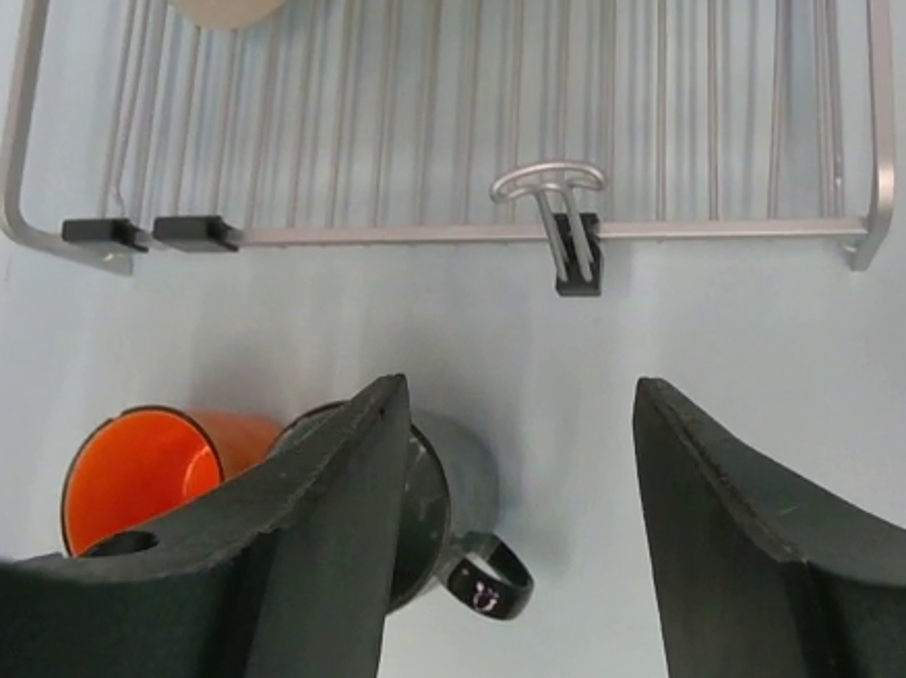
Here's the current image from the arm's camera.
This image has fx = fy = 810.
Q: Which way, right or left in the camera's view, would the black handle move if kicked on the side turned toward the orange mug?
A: right
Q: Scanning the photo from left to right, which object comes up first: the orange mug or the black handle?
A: the orange mug
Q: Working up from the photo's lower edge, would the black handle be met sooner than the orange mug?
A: yes
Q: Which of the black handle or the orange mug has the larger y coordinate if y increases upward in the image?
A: the orange mug
